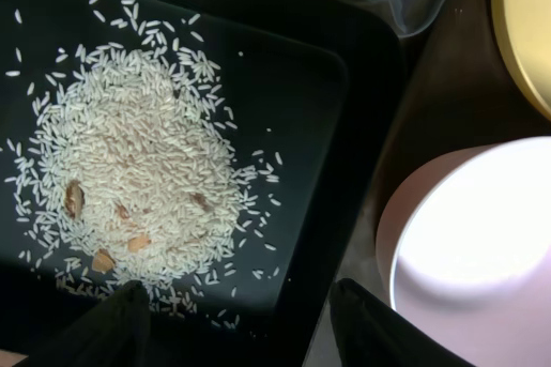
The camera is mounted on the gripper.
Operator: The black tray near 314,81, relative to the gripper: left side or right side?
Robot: right
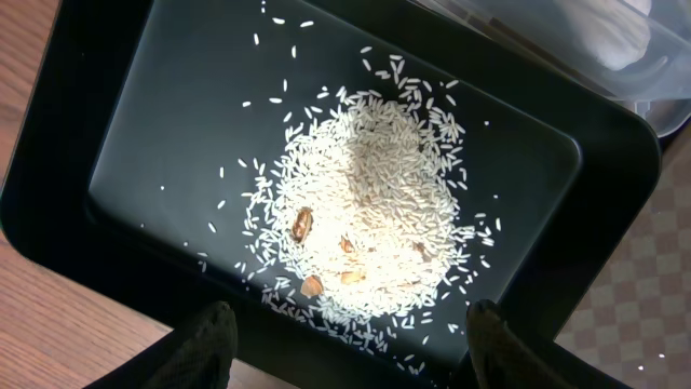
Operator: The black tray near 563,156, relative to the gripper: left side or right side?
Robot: right
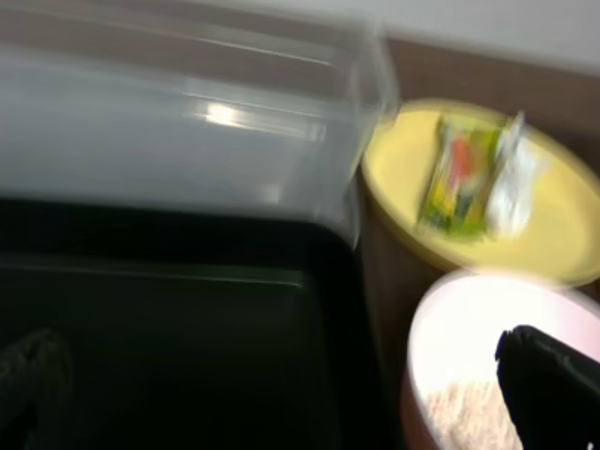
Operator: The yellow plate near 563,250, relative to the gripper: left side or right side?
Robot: right
